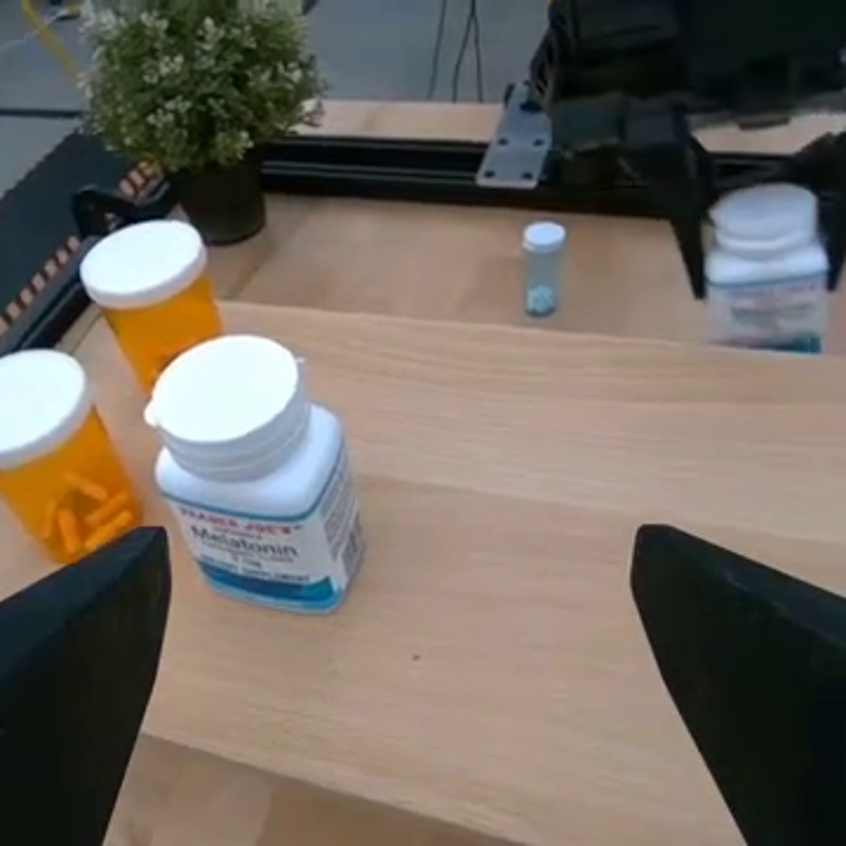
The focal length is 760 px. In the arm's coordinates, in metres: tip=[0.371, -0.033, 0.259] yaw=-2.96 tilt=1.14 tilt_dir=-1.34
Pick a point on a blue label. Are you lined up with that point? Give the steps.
Blue label: pixel (269, 548)
Where the gripper would land, going straight down: (418, 839)
Offset right in the picture ≈ -0.036 m
Offset up in the picture ≈ 0.066 m
Picture right, in the arm's axes = (cos(yaw), sin(yaw)) = (cos(-2.96), sin(-2.96)) = (-0.984, -0.181)
Picture up, in the arm's axes = (-sin(yaw), cos(yaw)) = (0.181, -0.984)
Move = offset right × picture right + offset up × picture up = -0.036 × (-0.984, -0.181) + 0.066 × (0.181, -0.984) = (0.047, -0.058) m
Target = tip + move = (0.371, -0.033) + (0.047, -0.058) = (0.418, -0.091) m
Distance to move = √(0.047² + (-0.058)²) = 0.075 m
Lined up (within 0.02 m)? 0.075 ≥ 0.02, so no
